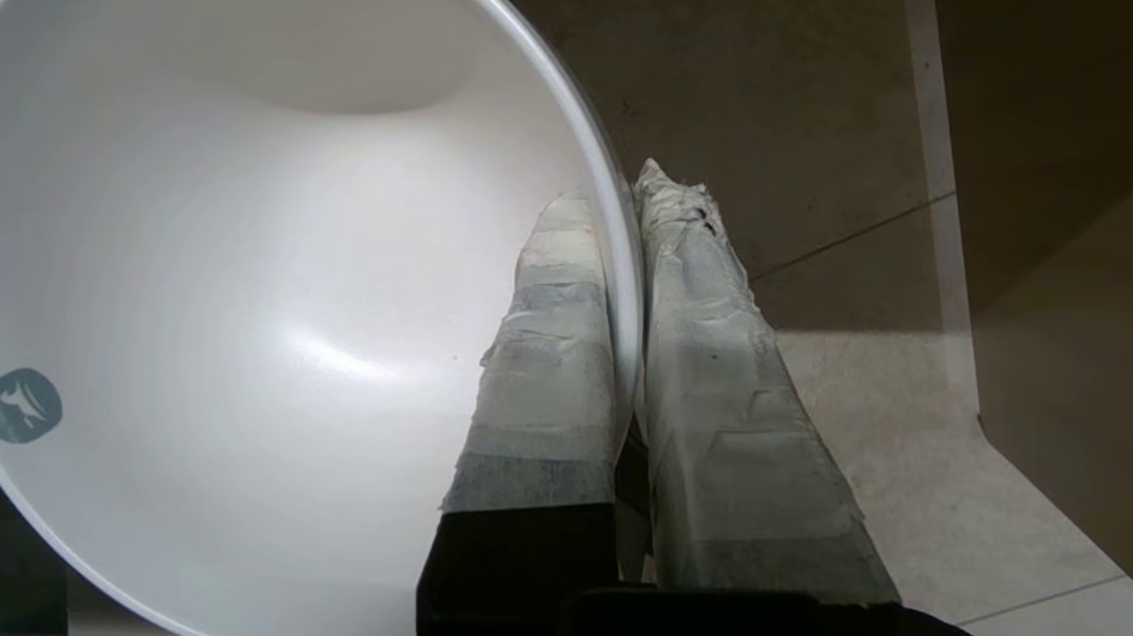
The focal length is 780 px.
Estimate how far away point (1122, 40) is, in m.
0.319
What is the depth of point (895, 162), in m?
0.639
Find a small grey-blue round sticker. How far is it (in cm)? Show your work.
Position in the image: (19, 400)
Edges: (4, 375), (36, 438)
Size in pixels = sqrt((36 - 4)^2 + (438 - 375)^2) = 71 px
True size ≈ 1.2 cm
Distance from the camera = focal length * true size / size in pixels = 780 * 1.2 / 71 = 13.2 cm
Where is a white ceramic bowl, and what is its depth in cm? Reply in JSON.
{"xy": [264, 127], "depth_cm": 15.6}
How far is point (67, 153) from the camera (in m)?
0.135
